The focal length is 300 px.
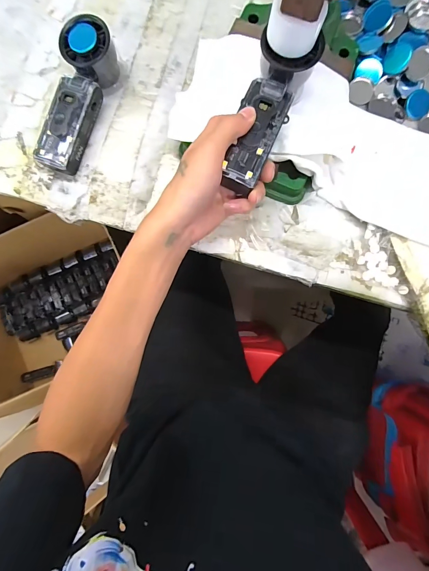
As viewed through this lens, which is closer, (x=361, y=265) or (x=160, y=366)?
(x=361, y=265)

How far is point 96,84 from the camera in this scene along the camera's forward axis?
33.4 cm

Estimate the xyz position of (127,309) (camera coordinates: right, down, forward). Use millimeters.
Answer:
(-75, 21, 260)

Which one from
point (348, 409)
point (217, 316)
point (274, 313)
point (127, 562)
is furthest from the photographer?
point (274, 313)

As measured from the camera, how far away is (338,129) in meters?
0.339

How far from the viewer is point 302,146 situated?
31.7 cm

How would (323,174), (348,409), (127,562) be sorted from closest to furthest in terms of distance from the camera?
(127,562) → (323,174) → (348,409)

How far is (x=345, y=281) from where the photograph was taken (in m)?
0.342

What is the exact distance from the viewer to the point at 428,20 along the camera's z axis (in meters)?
0.352

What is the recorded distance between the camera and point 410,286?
32.8cm

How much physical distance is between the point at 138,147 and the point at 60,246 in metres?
0.781

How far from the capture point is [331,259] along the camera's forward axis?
0.346 meters

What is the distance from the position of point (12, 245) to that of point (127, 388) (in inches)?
33.12

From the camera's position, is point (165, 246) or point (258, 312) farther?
point (258, 312)

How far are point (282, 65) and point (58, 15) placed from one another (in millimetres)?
315

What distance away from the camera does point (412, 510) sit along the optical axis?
0.661 metres

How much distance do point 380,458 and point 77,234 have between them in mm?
1154

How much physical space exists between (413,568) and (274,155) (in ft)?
2.589

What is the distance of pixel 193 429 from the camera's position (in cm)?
35.3

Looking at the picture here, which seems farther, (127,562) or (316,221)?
(316,221)

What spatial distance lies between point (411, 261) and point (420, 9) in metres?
0.299

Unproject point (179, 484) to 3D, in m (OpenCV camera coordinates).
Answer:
(-0.034, 0.196, 0.293)

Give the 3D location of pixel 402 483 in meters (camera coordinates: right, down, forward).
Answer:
(0.435, 0.458, 0.689)
